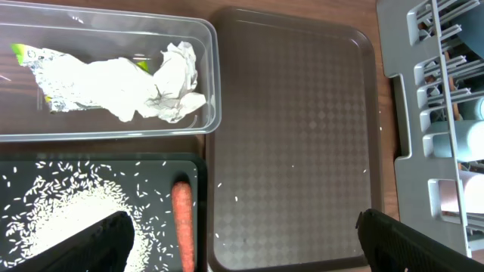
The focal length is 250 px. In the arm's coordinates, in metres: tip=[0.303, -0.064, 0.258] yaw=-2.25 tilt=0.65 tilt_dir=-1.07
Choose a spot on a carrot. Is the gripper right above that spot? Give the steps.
Carrot: pixel (182, 190)
Going straight down, the gripper lands at: (191, 185)
Gap right in the picture ~ -0.011 m
Gap up in the picture ~ -0.005 m
Picture right, in the arm's axes = (cos(yaw), sin(yaw)) = (cos(-2.25), sin(-2.25)) = (-0.628, -0.778)
Picture up, in the arm's axes = (-sin(yaw), cos(yaw)) = (0.778, -0.628)
Move = gap right * picture right + gap up * picture up = -0.011 * (-0.628, -0.778) + (-0.005) * (0.778, -0.628) = (0.003, 0.012) m
New position = tip + move = (0.303, -0.064) + (0.003, 0.012) = (0.306, -0.052) m
Length of the move = sqrt(0.003**2 + 0.012**2) = 0.012 m
Lined up (within 0.02 m)? 0.012 < 0.02, so yes
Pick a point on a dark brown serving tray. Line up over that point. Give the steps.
Dark brown serving tray: pixel (293, 144)
Going straight down, the gripper lands at: (191, 185)
Gap right in the picture ~ 0.161 m
Gap up in the picture ~ 0.063 m
Picture right, in the arm's axes = (cos(yaw), sin(yaw)) = (cos(-2.25), sin(-2.25)) = (-0.628, -0.778)
Picture up, in the arm's axes = (-sin(yaw), cos(yaw)) = (0.778, -0.628)
Move = gap right * picture right + gap up * picture up = 0.161 * (-0.628, -0.778) + 0.063 * (0.778, -0.628) = (-0.052, -0.165) m
New position = tip + move = (0.303, -0.064) + (-0.052, -0.165) = (0.251, -0.229) m
Length of the move = sqrt((-0.052)**2 + (-0.165)**2) = 0.173 m
Lined up to begin with (within 0.02 m)? 0.173 >= 0.02, so no
